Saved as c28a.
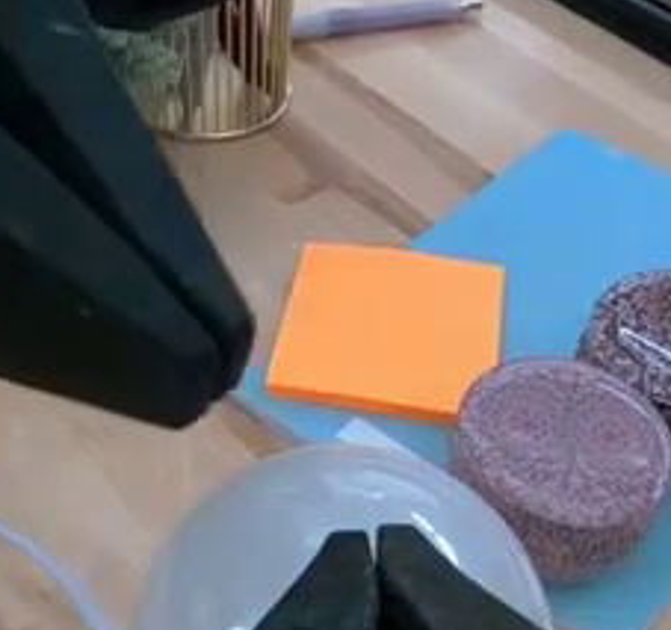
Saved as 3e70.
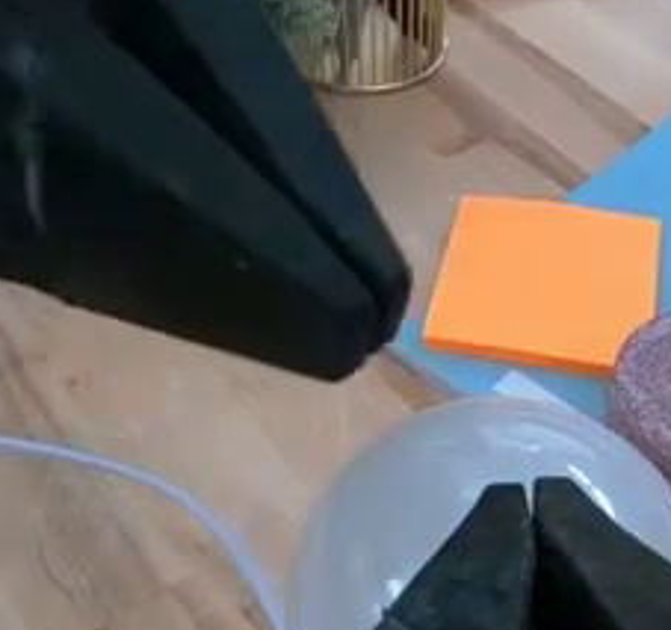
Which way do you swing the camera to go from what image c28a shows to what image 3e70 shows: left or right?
left
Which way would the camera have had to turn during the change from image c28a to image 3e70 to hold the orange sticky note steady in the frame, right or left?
right
